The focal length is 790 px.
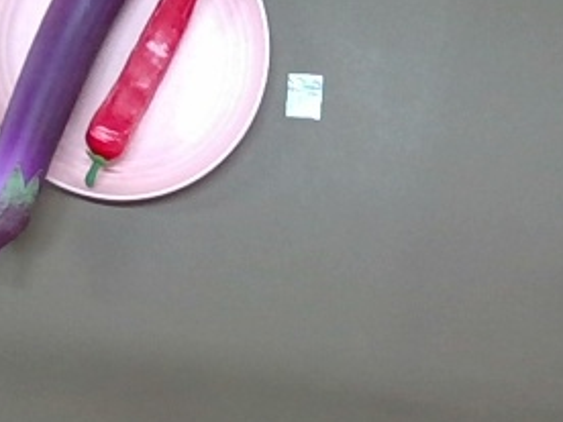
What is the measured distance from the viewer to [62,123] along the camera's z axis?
526 millimetres

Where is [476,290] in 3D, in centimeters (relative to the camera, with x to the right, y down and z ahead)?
(14.0, 5.8, 57.1)

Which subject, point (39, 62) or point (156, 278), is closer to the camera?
point (39, 62)

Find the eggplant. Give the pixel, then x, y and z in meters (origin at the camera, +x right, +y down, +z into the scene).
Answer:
[58, 74], at (-0.142, -0.085, 0.516)

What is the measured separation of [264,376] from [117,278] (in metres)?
0.126

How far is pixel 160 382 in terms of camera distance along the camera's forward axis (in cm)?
55.9

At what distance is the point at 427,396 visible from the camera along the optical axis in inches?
22.39

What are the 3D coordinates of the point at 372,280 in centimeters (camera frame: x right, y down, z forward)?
(6.5, 5.0, 56.7)

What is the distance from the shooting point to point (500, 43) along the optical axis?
0.572 m

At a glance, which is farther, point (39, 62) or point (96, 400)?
point (96, 400)

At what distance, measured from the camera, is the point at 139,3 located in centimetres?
55.8

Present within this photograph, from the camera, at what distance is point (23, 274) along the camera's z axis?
1.821ft

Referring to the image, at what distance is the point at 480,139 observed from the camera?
22.48 inches

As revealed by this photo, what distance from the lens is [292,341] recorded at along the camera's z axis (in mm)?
564

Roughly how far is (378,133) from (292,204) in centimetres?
7.8

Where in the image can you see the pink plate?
(227, 74)

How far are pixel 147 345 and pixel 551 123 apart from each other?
12.85 inches

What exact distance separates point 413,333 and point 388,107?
16.1 centimetres
